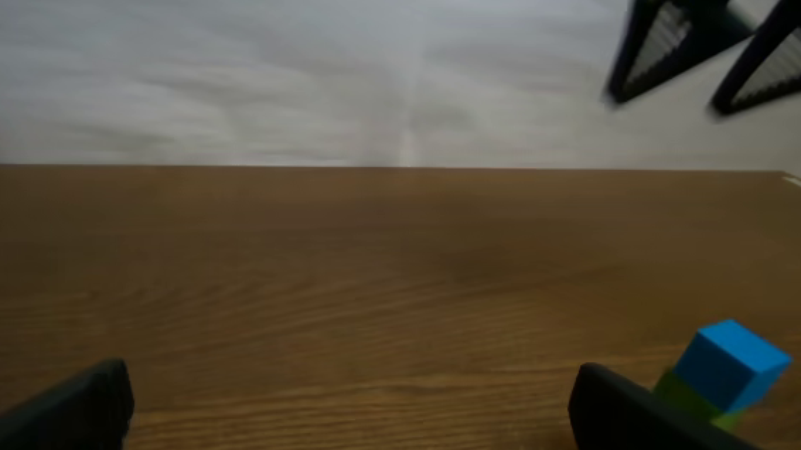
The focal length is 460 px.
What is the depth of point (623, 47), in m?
0.26
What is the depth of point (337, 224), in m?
0.52
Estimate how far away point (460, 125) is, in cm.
67.4
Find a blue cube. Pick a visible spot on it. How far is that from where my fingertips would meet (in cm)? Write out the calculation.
Where the fingertips would meet: at (346, 391), depth: about 9.6 cm
Blue cube: at (730, 364), depth: about 21.6 cm
Ahead = object depth - fingertip depth = 21.6 - 9.6 = 12.0 cm
Right of the fingertips: about 18.3 cm
Down from the fingertips: about 3.2 cm
Straight-line distance = sqrt(ahead^2 + right^2 + down^2) = sqrt(12.0^2 + 18.3^2 + 3.2^2) = 22.1 cm
